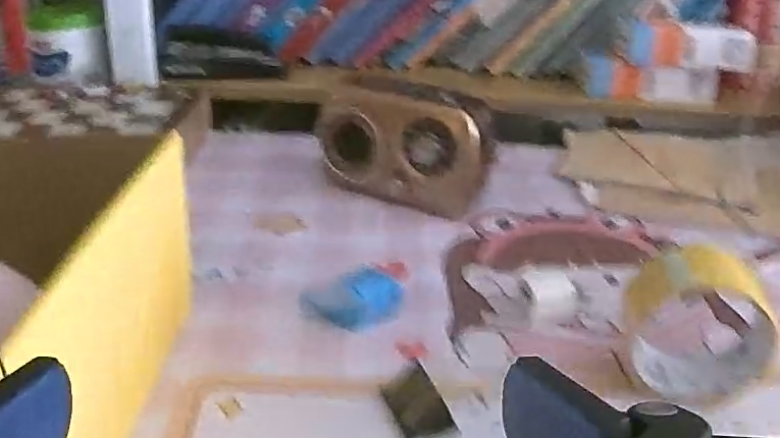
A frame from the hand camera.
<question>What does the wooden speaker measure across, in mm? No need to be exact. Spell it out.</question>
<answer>Eighty-six millimetres.</answer>
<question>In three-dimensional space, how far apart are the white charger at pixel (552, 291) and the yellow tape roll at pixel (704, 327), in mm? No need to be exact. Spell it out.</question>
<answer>One hundred twelve millimetres.</answer>
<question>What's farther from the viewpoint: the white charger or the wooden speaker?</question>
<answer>The wooden speaker.</answer>
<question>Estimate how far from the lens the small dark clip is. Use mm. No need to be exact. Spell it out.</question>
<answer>Three hundred seventy-one millimetres.</answer>
